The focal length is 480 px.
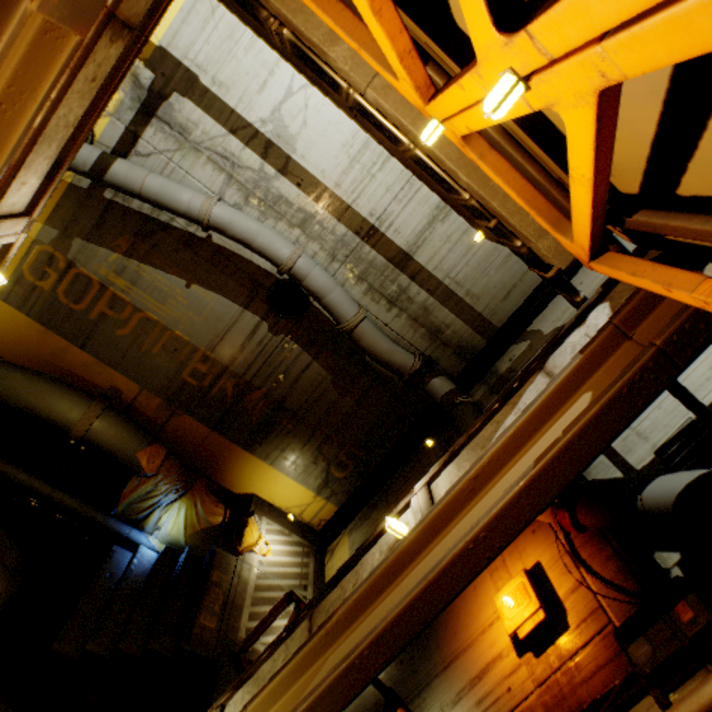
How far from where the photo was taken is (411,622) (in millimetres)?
3151

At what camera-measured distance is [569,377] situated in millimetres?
3082

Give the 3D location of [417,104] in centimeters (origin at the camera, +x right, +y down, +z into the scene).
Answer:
(31, -126, 235)

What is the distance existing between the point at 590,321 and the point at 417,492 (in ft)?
6.44

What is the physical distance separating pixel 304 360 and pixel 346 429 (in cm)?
184

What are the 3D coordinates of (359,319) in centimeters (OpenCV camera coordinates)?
(7, -65, 844)

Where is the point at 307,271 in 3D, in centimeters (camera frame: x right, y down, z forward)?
(-80, -144, 815)

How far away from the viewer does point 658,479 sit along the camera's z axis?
4.68 m

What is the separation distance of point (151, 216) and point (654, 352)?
867 centimetres

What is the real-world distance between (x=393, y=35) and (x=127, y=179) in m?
6.91

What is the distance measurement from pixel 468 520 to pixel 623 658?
9.02 feet

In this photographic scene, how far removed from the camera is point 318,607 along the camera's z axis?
4450 mm

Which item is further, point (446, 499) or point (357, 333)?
point (357, 333)

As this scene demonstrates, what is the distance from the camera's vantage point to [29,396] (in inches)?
341

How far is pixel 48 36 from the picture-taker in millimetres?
2323

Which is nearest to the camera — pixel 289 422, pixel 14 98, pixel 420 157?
pixel 14 98

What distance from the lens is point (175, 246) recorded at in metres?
9.09

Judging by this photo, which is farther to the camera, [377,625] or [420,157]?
[420,157]

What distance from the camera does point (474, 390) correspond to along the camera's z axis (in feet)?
31.9

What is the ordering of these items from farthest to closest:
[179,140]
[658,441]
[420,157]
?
1. [179,140]
2. [658,441]
3. [420,157]

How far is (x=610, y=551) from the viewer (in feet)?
17.3

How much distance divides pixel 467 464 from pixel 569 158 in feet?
8.96

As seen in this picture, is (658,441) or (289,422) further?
(289,422)
